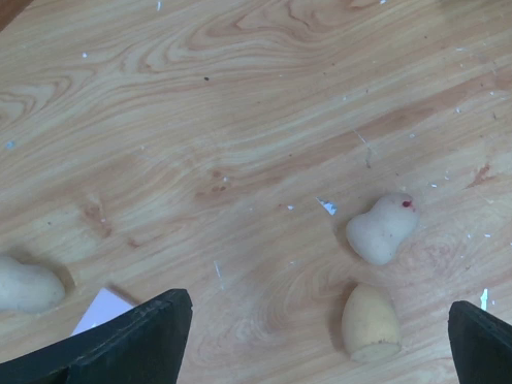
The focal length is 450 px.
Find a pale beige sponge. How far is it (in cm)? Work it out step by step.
Position in the image: (381, 227)
Edge pixels: (355, 250), (415, 208)
Size in the image = √((415 − 355)² + (250 − 208)²) = 73 px
True size ≈ 4.9 cm
Depth = focal length × true size / size in the image = 450 × 4.9 / 73 = 30.2 cm
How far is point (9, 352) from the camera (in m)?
0.315
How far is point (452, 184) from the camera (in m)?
0.330
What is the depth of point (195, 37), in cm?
32.1
